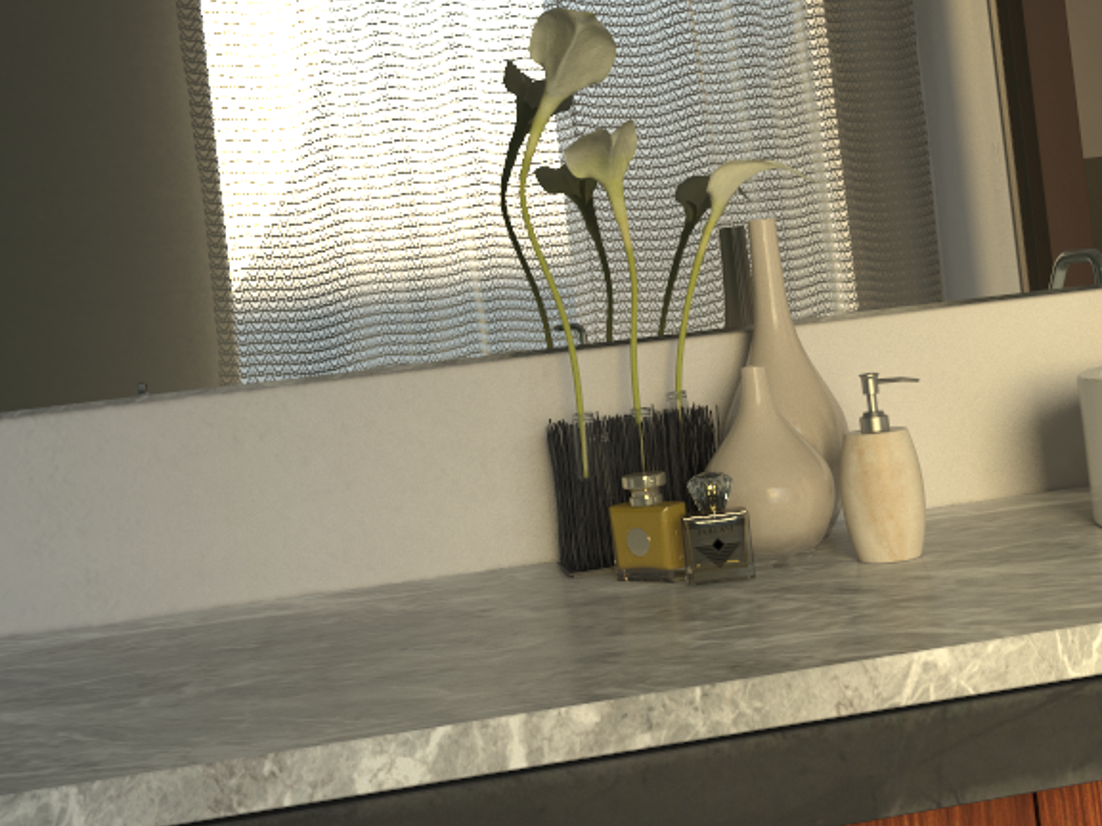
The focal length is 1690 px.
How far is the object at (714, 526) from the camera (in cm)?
141.4
